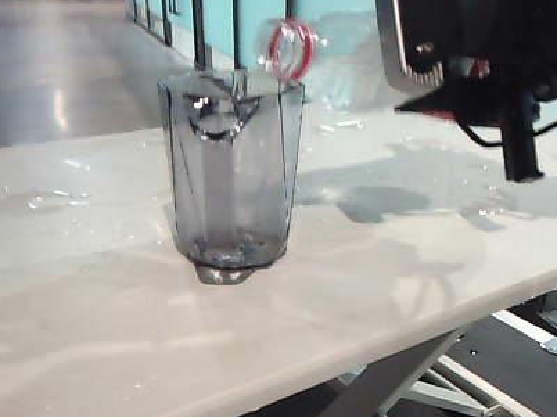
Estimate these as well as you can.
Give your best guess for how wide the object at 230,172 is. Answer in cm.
7.1 centimetres.
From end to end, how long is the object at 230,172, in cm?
12.1 centimetres.
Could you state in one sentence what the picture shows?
The picture shows a see-through grey container on a light-coloured table, with a clear, red-ringed object by its upper edge and black equipment to the right.
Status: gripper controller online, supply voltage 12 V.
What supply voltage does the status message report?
The reported supply voltage is 12 V.
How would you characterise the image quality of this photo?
The image is somewhat soft and grainy, with limited fine detail.
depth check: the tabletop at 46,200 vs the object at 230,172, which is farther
The tabletop.
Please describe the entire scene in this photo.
A translucent grey container with angular sides stands on a pale tabletop, and a clear item with a red ring is visible near its rim. Black equipment occupies the upper right corner, and shadows fall across the table. A floor and teal panels can be seen in the background.
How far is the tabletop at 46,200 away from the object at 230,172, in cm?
20.7 centimetres.
